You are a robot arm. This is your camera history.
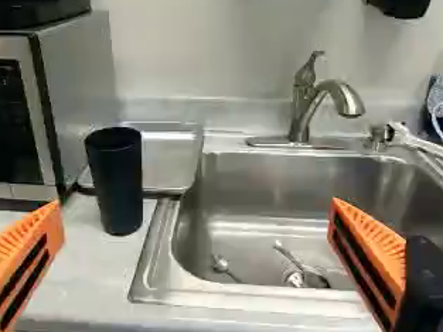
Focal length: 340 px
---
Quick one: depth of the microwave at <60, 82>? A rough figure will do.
547 mm
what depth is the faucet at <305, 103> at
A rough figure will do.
791 mm
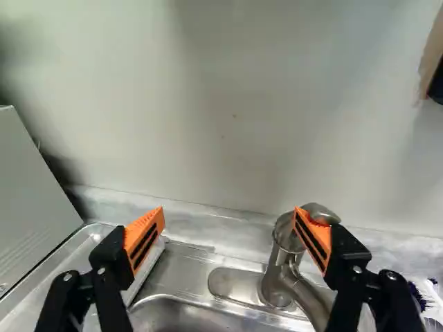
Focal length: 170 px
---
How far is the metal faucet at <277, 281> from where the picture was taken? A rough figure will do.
243 mm
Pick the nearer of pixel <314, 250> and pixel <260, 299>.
pixel <314, 250>
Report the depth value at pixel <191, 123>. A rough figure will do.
287 mm
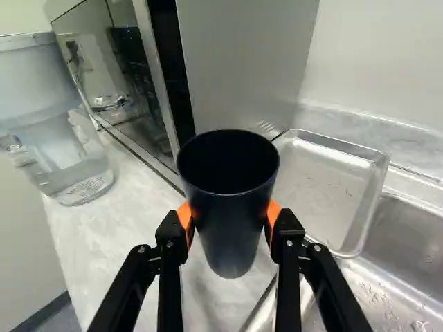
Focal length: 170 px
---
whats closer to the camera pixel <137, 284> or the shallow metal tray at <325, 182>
pixel <137, 284>
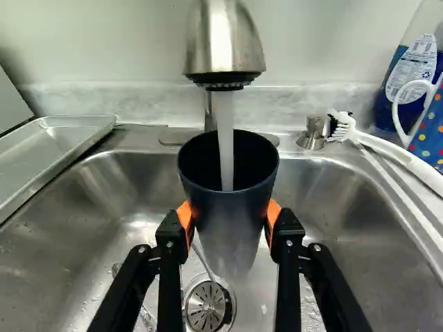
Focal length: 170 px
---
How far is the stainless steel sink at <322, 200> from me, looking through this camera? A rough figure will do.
333 mm
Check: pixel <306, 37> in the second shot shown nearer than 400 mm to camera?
yep
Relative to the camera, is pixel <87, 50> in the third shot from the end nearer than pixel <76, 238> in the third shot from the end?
yep
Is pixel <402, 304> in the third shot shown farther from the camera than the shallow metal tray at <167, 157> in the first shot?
nope
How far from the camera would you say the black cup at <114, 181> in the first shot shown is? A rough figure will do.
523 mm
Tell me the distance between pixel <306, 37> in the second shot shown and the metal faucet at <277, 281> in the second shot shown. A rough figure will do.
330 mm
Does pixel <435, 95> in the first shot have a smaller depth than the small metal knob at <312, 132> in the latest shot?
nope
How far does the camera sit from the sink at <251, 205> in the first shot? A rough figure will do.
891 mm
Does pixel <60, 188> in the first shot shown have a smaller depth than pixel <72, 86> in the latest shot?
nope
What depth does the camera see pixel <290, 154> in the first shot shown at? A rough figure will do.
841 mm
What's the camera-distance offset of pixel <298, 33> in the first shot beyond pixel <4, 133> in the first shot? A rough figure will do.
320 mm
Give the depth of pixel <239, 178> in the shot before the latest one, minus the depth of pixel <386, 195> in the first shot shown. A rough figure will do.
-697 mm
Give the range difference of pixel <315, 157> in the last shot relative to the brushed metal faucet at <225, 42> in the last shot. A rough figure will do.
225 mm
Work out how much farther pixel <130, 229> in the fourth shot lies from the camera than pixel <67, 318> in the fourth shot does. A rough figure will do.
130 mm
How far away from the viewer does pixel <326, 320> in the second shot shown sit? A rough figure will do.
130 mm
